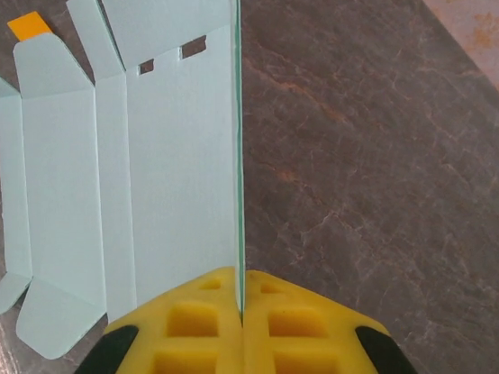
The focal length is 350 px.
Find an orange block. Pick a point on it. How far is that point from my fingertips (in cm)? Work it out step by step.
Where the fingertips would meet: at (247, 287), depth ~ 9.3 cm
Orange block: at (29, 26), depth ~ 36.6 cm
Forward = object depth - fingertip depth = 36.6 - 9.3 = 27.3 cm
Right of the fingertips ~ -22.8 cm
Down from the fingertips ~ -17.0 cm
Distance = sqrt(forward**2 + right**2 + down**2) = sqrt(27.3**2 + (-22.8)**2 + (-17.0)**2) = 39.4 cm
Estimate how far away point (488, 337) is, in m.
0.359
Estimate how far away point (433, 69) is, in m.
0.477
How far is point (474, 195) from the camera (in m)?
0.418
